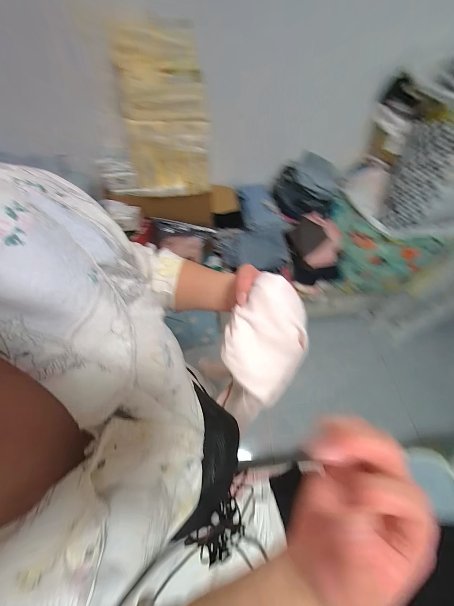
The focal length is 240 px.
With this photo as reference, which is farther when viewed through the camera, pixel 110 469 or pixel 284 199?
pixel 284 199

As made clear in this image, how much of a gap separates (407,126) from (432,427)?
5.508 ft

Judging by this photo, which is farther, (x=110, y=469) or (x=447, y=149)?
(x=447, y=149)

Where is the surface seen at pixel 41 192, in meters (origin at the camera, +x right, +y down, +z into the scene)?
(-0.153, -0.091, 0.194)

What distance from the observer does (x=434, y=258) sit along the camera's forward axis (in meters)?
1.060

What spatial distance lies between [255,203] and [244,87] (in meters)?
0.464

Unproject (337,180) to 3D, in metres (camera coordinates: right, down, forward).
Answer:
(0.542, -0.599, 1.150)

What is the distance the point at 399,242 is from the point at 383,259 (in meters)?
0.087

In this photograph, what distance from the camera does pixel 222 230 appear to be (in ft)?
3.746

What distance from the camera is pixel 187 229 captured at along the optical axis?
0.995m

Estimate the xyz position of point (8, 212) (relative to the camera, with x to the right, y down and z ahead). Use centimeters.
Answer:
(-14.8, -6.1, 16.0)

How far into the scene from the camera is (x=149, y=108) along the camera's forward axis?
686 mm

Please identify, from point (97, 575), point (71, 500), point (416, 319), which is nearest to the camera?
point (71, 500)

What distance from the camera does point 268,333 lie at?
262mm

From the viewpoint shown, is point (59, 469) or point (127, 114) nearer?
point (59, 469)

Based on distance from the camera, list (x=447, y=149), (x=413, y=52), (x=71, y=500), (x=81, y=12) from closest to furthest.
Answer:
(x=71, y=500), (x=81, y=12), (x=447, y=149), (x=413, y=52)

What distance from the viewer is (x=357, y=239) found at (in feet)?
3.444

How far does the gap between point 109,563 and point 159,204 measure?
3.187 feet

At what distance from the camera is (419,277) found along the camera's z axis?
3.759 feet

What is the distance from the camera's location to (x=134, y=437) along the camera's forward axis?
8.21 inches

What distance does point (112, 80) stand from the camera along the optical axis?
0.641m

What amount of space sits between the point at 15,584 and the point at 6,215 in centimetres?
22.4

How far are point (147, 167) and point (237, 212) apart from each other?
0.424 m
